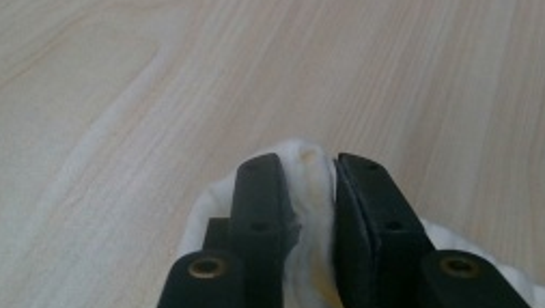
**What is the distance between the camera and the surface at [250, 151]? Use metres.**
Somewhere near 0.154 metres.

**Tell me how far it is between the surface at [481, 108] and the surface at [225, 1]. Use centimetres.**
Best guess: 11.4 centimetres.

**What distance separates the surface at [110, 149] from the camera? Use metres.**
0.140 metres or so.

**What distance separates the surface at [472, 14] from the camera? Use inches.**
8.9 inches from the camera.

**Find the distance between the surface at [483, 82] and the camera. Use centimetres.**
Close to 20.5 centimetres.

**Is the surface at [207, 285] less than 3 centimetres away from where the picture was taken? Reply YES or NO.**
NO

